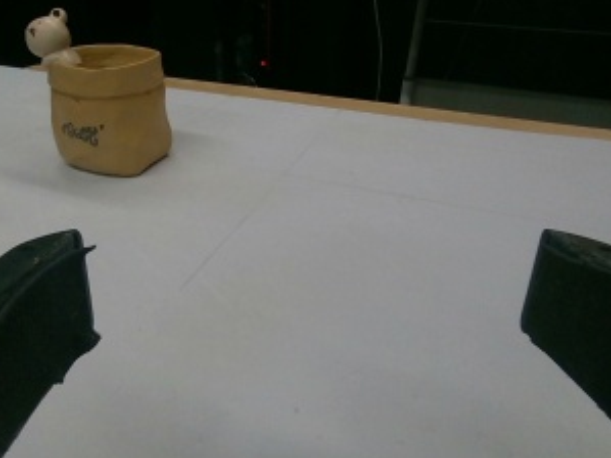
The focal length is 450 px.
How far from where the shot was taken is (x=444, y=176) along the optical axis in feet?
1.06

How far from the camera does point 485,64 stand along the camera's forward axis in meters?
1.56

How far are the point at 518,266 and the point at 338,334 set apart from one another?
0.11 metres

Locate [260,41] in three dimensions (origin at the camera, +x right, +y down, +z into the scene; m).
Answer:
(-0.207, -0.856, 2.025)

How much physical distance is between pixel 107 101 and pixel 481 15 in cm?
152.1

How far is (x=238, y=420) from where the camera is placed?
15.8 centimetres

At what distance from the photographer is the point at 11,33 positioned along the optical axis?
4.220ft

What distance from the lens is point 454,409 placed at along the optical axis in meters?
0.17

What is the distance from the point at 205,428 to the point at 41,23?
0.27m

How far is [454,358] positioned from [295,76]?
1.91m

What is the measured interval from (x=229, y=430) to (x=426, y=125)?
325 mm

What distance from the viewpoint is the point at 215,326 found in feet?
0.64

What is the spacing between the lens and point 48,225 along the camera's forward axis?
0.26 meters

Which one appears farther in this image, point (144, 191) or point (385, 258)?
point (144, 191)

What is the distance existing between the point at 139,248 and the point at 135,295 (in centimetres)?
3.9

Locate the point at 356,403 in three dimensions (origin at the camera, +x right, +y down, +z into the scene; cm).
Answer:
(1.9, 6.5, 16.7)

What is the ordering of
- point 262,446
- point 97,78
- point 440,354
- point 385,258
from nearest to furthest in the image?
point 262,446 → point 440,354 → point 385,258 → point 97,78

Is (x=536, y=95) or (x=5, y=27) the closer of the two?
(x=5, y=27)

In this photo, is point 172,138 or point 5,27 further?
point 5,27

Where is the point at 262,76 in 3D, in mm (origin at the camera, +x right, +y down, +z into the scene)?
(-200, -702, 2044)

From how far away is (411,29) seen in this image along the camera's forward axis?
1.56 metres

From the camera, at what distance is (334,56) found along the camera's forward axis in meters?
1.65

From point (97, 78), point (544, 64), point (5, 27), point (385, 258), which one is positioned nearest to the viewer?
point (385, 258)
